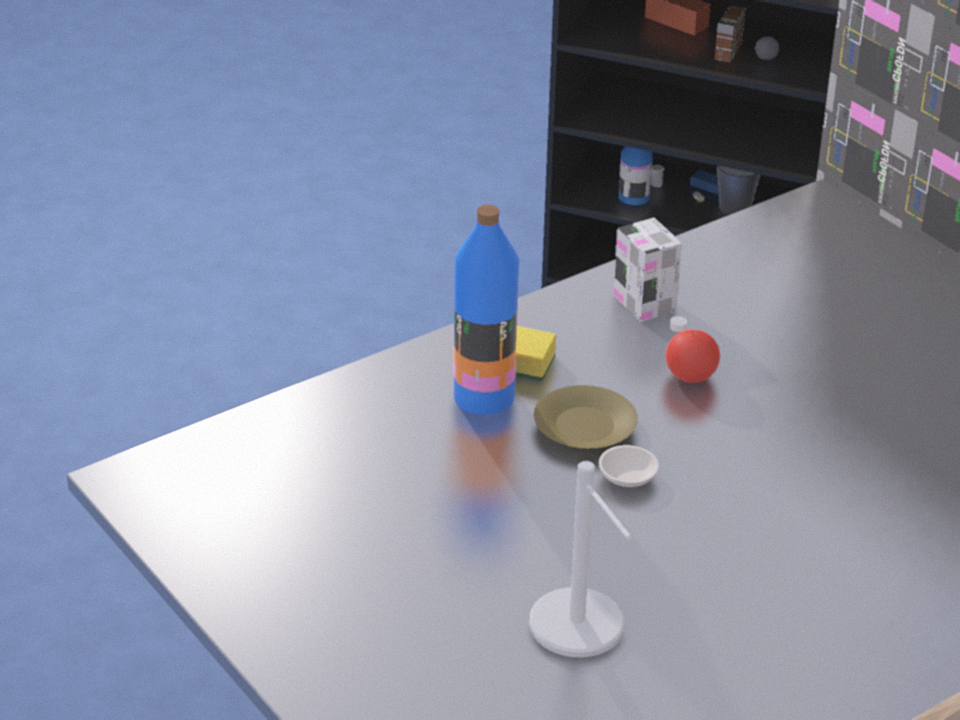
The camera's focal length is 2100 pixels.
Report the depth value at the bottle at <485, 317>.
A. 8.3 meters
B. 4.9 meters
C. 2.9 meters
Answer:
C
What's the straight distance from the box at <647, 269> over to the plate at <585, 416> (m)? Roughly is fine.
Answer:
0.3 meters
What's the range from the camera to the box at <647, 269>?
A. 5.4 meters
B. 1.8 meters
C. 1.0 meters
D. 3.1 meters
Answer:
D
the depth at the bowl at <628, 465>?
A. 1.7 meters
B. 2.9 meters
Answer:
B
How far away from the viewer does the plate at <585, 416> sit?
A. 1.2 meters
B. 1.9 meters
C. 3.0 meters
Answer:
C
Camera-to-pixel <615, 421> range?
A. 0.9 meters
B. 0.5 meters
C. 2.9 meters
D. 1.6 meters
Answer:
C
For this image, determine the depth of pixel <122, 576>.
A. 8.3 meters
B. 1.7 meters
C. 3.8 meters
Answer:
C
